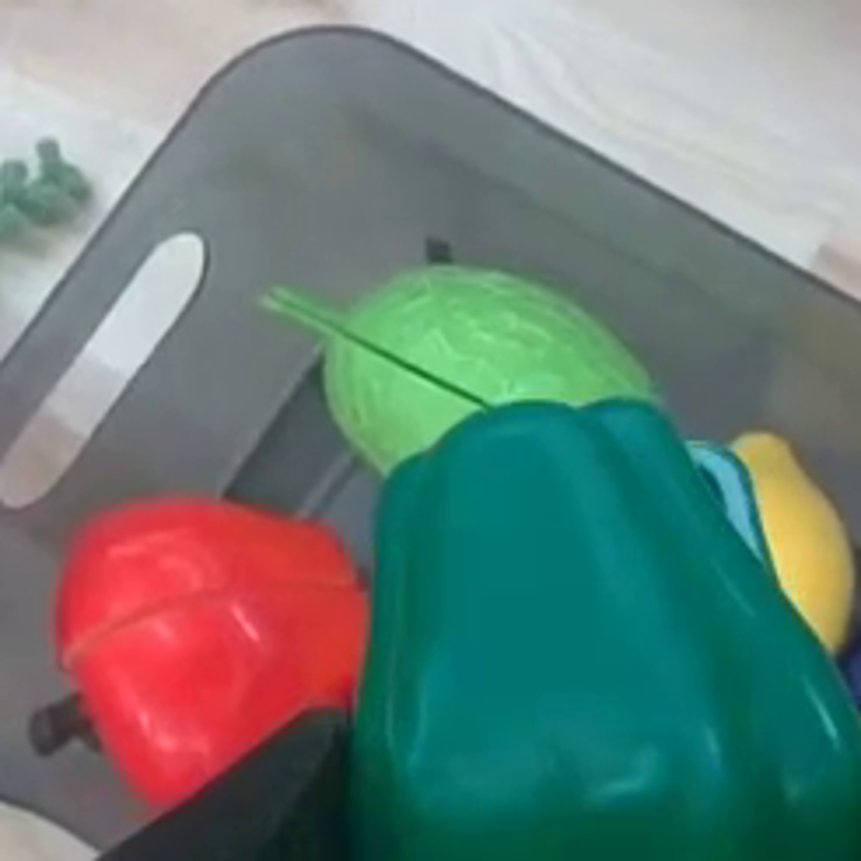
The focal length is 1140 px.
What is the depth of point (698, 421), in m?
0.250
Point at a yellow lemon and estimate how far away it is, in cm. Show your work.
Pixel: (813, 558)
Endpoints: (764, 435), (846, 639)
Size in pixels = √((846 - 764)² + (639 - 435)²) = 220 px
True size ≈ 4.1 cm
Depth = focal length × true size / size in pixels = 1140 × 4.1 / 220 = 21.2 cm
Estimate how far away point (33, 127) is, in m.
0.279
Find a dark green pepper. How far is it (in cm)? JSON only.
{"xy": [610, 757], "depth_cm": 8.3}
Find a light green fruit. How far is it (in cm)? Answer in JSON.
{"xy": [463, 320], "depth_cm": 20.7}
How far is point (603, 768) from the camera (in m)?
0.082
